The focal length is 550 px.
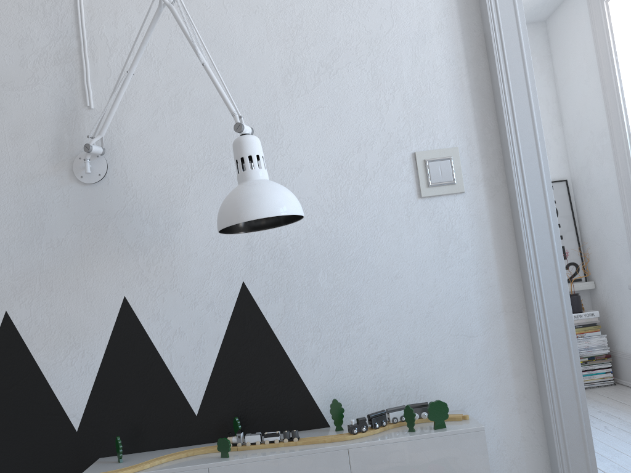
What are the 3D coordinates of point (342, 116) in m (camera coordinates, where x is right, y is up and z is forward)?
(0.07, 0.35, 1.52)

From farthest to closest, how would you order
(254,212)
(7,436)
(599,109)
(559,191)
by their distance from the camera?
(559,191)
(599,109)
(7,436)
(254,212)

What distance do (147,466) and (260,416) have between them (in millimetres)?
305

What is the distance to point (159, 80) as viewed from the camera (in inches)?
59.8

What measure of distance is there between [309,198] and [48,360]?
82 cm

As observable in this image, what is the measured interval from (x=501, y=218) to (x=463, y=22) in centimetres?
57

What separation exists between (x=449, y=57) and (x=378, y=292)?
2.28 feet

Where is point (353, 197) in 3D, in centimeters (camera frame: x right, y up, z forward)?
(10, 12, 150)

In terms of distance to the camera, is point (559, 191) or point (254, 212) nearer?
point (254, 212)

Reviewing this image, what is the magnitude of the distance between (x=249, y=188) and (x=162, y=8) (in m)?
0.56

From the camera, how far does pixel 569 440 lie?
4.65 ft

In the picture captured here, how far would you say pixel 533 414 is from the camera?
1468 mm

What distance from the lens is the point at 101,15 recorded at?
60.2 inches

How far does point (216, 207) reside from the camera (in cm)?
149

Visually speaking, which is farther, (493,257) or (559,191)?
(559,191)

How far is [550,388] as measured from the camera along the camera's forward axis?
1427 mm

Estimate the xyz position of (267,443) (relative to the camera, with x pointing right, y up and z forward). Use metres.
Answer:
(-0.12, -0.49, 1.33)

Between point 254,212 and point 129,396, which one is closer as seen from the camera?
point 254,212

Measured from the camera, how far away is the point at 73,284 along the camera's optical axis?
1.47 meters

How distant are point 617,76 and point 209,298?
341 cm

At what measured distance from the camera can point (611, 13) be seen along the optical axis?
3670mm

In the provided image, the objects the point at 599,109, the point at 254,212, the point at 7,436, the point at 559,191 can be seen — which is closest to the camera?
the point at 254,212

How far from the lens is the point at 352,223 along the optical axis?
1.50 m
